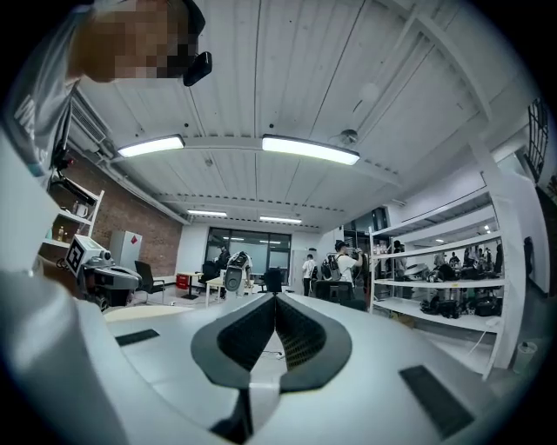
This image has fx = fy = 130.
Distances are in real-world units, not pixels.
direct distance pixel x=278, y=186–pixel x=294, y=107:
5.8 ft.
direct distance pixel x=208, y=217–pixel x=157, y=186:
7.4 ft.
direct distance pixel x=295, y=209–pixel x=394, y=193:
8.4 ft.
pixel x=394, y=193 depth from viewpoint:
7.0 ft.
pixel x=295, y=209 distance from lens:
12.6 ft.
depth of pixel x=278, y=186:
9.6 ft.
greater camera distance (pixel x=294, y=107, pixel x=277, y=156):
Pixel x=277, y=156.
